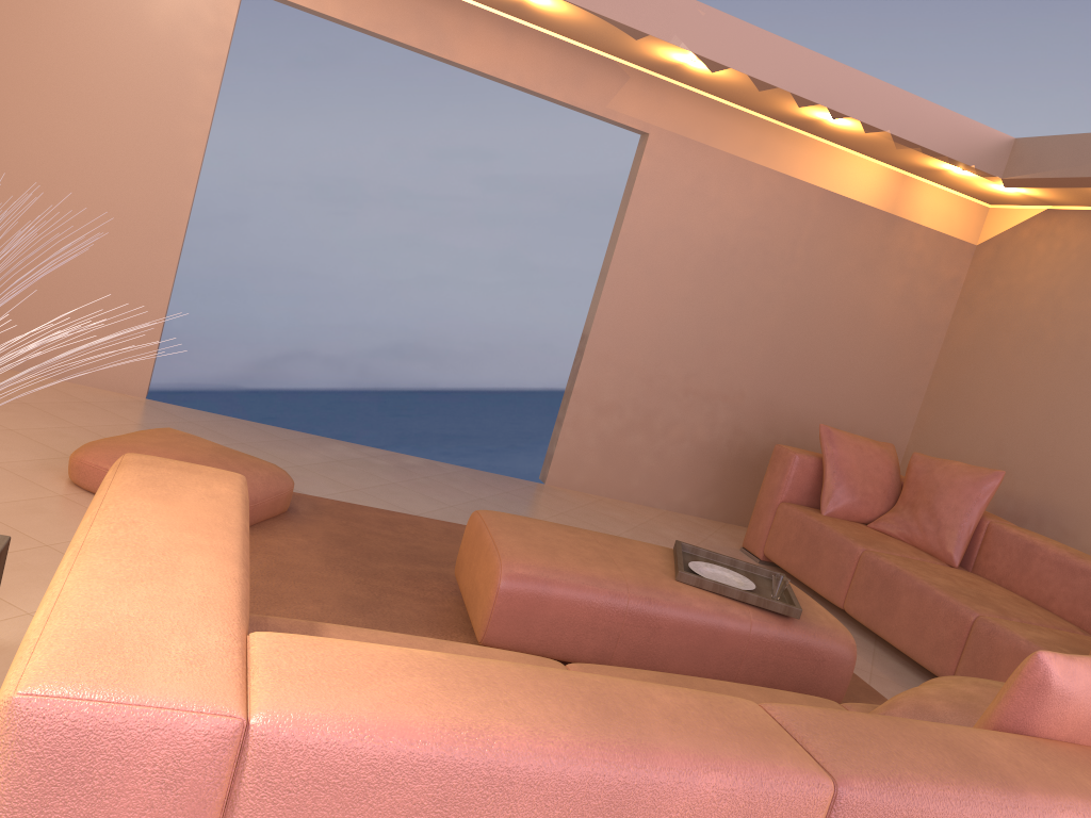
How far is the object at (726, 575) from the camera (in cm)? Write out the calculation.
Opposite edges: (688, 563), (756, 586)
Actual size ≈ 24.7 cm
Size in the image = √((756 - 688)² + (586 - 563)²) = 72 px
Focal length ≈ 940 px
Distance = focal length × actual size / size in the image = 940 × 24.7 / 72 = 322.5 cm
